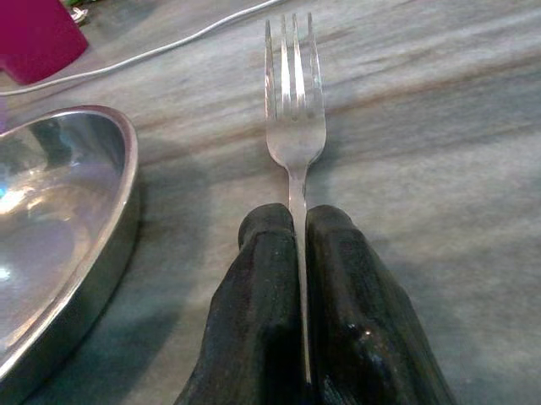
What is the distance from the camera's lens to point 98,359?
0.104 meters

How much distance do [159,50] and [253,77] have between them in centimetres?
12.2

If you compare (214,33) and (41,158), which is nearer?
(41,158)

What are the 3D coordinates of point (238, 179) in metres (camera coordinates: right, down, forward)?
(-0.013, -0.008, 0.136)

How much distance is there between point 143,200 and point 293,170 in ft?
0.219

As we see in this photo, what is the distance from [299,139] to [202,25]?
189mm

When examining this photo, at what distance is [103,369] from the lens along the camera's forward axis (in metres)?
0.101

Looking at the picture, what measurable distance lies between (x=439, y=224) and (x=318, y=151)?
5.0 cm

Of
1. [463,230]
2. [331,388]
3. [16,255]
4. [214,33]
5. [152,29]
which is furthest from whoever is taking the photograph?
[152,29]

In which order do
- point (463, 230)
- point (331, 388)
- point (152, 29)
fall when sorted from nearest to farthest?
point (331, 388) → point (463, 230) → point (152, 29)

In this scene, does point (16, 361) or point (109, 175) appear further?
point (109, 175)

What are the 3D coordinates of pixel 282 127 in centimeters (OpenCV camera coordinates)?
(0.5, -3.0, 14.7)

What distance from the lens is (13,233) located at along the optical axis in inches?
6.32

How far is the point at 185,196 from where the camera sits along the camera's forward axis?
0.462 feet

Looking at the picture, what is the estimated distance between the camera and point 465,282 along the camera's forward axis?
0.276ft

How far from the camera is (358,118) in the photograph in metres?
0.136

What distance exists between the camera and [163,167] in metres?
0.159

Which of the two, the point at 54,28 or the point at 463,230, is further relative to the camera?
the point at 54,28

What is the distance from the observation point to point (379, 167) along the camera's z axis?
117mm

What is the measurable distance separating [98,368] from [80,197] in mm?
84

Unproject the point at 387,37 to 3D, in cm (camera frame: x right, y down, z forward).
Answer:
(5.7, -7.9, 16.9)

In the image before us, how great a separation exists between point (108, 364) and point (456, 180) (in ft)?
0.381

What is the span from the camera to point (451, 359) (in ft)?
0.244
